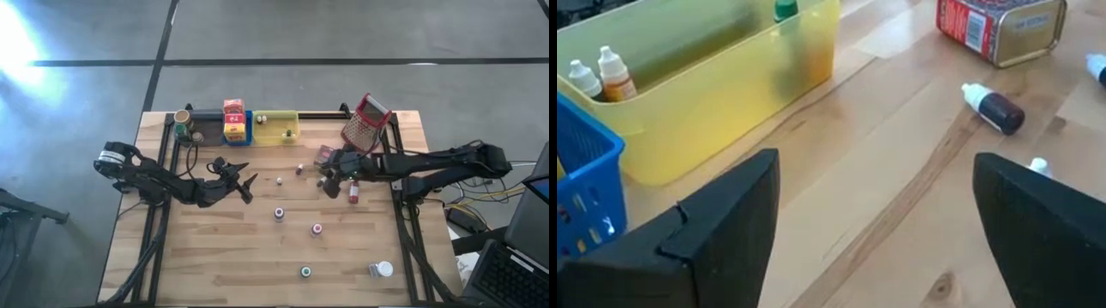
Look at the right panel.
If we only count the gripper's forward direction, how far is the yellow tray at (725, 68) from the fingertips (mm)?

~153 mm.

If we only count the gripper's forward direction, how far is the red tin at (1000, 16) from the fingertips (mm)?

~225 mm.

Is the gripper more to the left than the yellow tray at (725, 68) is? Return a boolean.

False

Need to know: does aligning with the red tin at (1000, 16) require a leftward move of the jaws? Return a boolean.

False

